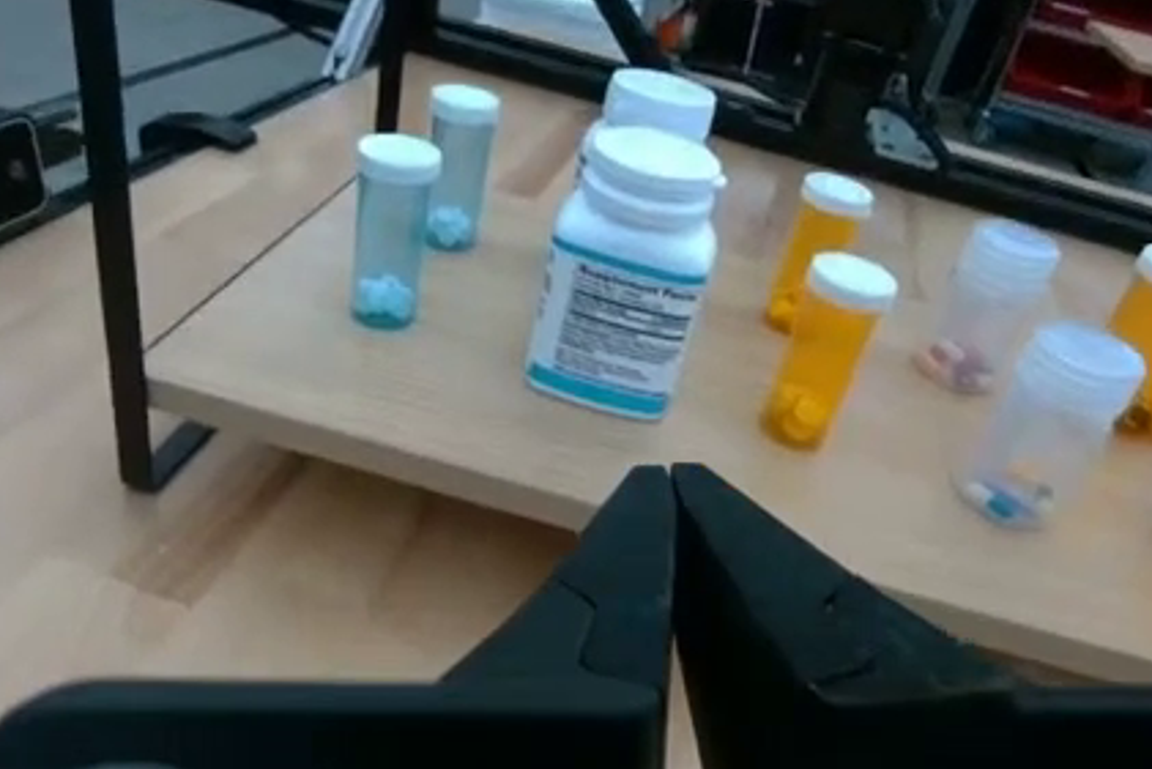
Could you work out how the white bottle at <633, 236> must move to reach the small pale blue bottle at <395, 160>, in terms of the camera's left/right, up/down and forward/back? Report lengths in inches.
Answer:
Left by 2.9 in, up by 1.0 in, forward by 0.8 in
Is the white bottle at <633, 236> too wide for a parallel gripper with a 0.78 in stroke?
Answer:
Yes
